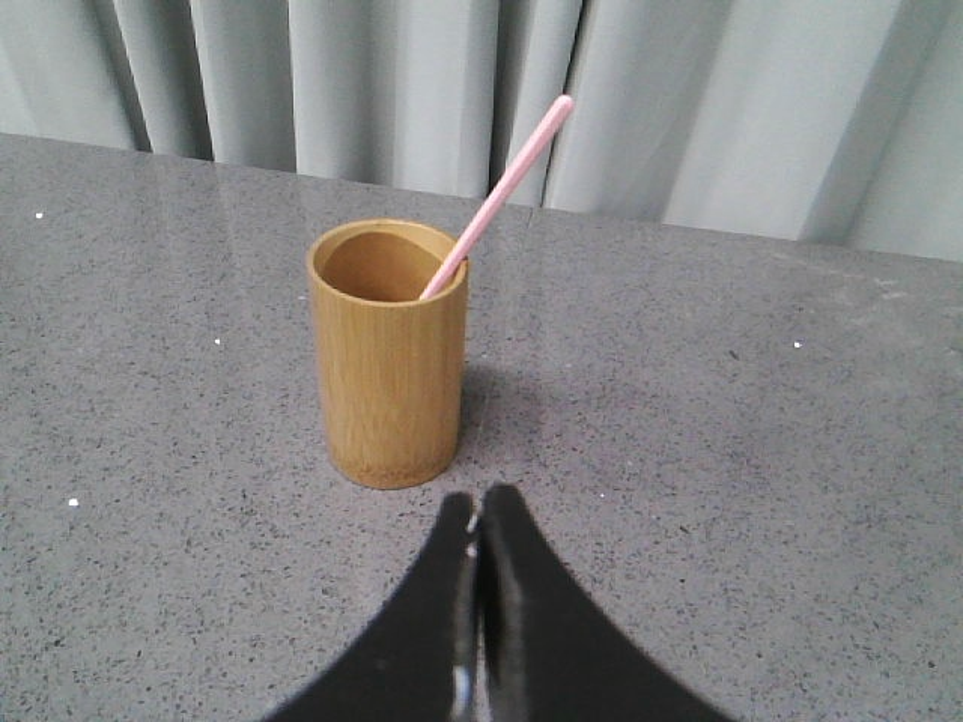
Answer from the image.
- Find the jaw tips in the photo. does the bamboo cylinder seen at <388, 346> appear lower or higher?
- higher
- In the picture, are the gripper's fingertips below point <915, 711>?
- no
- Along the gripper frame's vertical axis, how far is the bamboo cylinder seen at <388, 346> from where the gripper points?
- 2.0 inches down
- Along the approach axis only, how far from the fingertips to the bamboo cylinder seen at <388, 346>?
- roughly 8.9 inches
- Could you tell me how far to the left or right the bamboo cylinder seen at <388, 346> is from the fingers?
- 1.8 inches to the left
